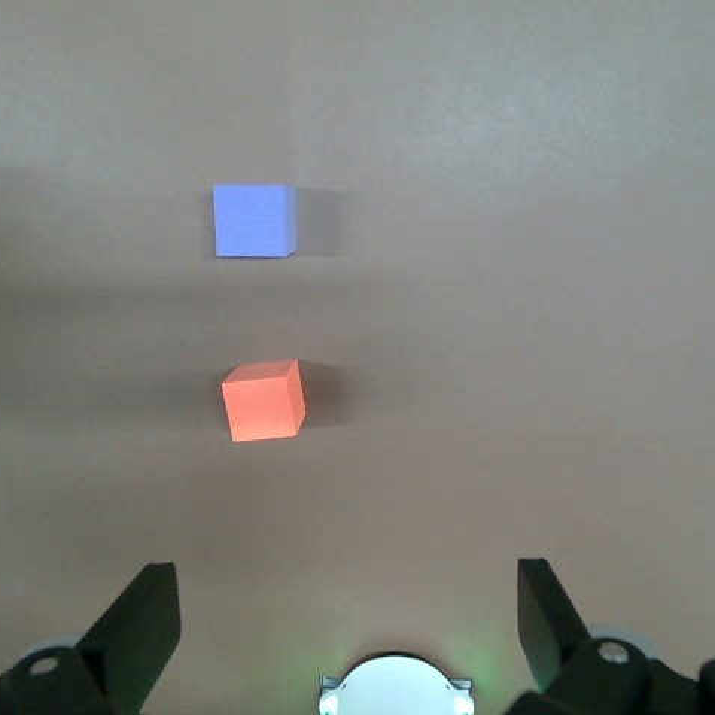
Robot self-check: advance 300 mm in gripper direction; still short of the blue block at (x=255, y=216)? Yep
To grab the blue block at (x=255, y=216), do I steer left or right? Left
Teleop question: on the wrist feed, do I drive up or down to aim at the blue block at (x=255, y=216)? Up
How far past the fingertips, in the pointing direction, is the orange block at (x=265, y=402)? Approximately 393 mm
